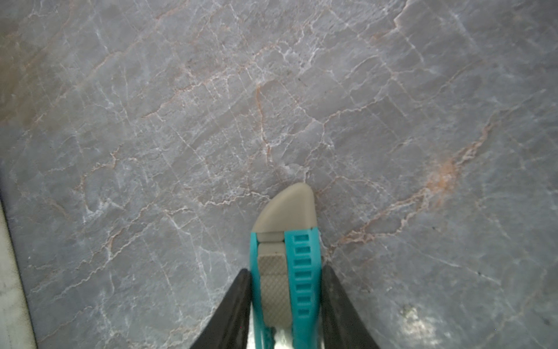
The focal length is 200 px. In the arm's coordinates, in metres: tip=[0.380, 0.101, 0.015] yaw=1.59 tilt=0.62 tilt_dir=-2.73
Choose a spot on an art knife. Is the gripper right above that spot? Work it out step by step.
Art knife: at (287, 241)
Spot straight below the gripper: (284, 281)
Gap right in the image: about 0.004 m
Gap up in the image: about 0.020 m
Image right, in the arm's axes = (cos(yaw), sin(yaw)) = (cos(1.59), sin(1.59)) = (-0.019, 1.000)
Image up, in the arm's axes = (-sin(yaw), cos(yaw)) = (-1.000, -0.019)
Move = gap right * image right + gap up * image up = 0.004 * (-0.019, 1.000) + 0.020 * (-1.000, -0.019) = (-0.020, 0.004) m
Goal = tip + move = (0.380, 0.101) + (-0.020, 0.004) = (0.360, 0.105) m
Length of the move = sqrt((-0.020)^2 + 0.004^2) = 0.02040 m
Lined up (within 0.02 m)? 0.02040 >= 0.02, so no
